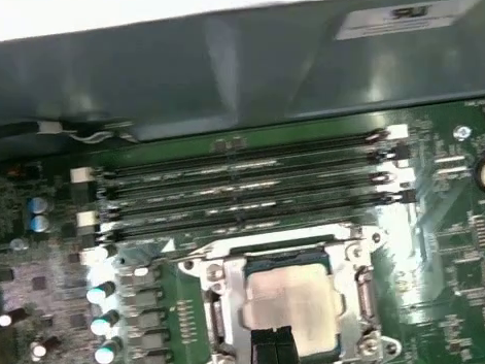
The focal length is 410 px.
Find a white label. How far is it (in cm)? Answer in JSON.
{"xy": [442, 12], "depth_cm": 9.5}
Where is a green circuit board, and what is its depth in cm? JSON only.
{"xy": [464, 246], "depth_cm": 20.6}
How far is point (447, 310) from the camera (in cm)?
20.5
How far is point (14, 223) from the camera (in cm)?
20.1
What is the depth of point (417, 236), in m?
0.205
